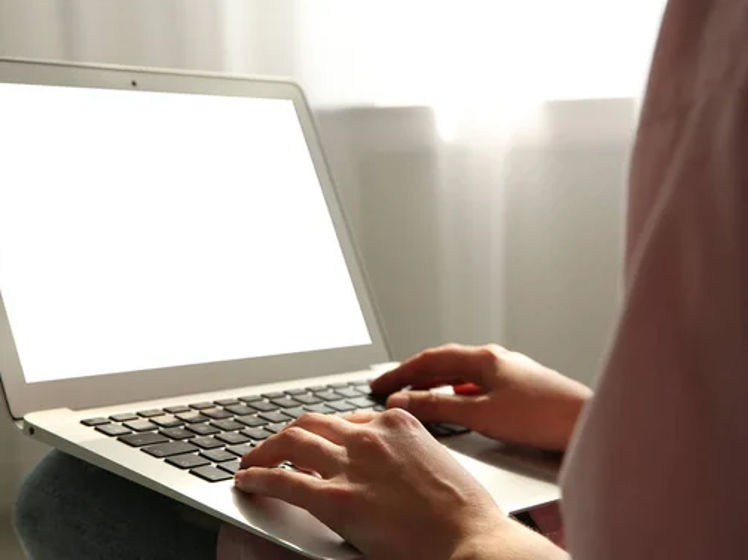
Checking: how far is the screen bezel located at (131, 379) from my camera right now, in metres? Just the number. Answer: 0.857
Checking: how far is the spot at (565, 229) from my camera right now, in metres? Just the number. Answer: 1.186
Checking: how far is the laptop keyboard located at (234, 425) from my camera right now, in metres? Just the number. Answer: 0.798
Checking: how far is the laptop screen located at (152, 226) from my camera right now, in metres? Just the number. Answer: 0.911
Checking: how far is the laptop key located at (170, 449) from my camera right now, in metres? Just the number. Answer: 0.741
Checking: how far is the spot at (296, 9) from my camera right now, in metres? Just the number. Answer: 1.177
